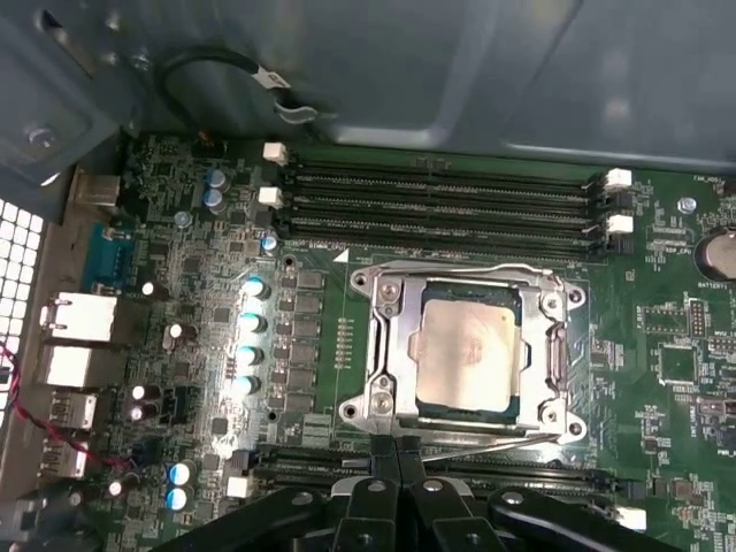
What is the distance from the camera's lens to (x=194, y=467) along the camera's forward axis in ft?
0.605

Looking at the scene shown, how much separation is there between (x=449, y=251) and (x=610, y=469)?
113 millimetres

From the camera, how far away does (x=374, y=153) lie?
21.0cm

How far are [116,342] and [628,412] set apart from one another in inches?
8.23

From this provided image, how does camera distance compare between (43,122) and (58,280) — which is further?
(58,280)

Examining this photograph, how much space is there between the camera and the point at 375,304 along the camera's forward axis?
0.634ft

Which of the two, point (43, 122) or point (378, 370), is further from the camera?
point (378, 370)

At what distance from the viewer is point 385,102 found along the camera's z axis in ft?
0.608

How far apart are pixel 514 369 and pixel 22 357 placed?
0.184m

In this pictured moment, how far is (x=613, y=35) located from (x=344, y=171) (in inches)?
4.41

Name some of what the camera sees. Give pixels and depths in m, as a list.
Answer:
- green motherboard [679, 346]: 0.196 m
- thin metal locking lever [496, 447]: 0.186 m
- silvery cpu cover [390, 346]: 0.189 m

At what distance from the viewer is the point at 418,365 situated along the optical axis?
186 millimetres

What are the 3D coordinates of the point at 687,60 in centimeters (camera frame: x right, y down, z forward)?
(10.2, -7.0, 14.4)

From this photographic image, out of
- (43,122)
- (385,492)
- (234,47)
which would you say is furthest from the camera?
(234,47)

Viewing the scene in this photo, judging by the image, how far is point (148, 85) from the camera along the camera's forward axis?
17.1 centimetres

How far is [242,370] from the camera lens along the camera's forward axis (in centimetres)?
19.0

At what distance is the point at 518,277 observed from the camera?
0.199m

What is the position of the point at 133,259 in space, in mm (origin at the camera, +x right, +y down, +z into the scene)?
(-102, -10, 201)
